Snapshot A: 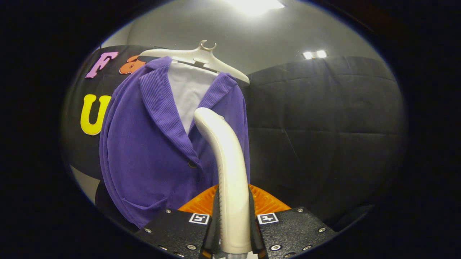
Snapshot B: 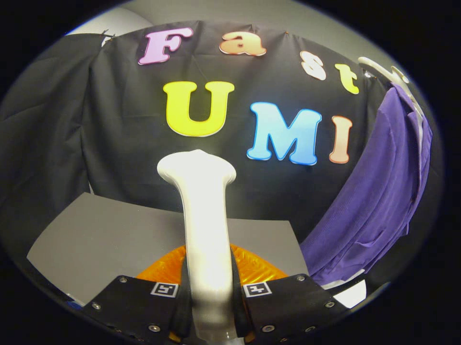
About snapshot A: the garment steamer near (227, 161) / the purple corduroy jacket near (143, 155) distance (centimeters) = 17.5
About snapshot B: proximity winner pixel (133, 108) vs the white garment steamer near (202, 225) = white garment steamer near (202, 225)
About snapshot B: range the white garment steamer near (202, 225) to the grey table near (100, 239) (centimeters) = 27.1
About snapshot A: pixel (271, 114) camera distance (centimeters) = 74.6
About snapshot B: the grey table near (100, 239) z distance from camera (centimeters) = 20.3
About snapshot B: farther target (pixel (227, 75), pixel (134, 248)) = pixel (227, 75)
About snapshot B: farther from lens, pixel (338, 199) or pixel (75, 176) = pixel (75, 176)
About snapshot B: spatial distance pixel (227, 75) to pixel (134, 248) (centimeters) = 79.3
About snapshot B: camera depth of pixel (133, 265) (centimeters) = 18.0
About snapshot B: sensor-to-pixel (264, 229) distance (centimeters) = 32.0
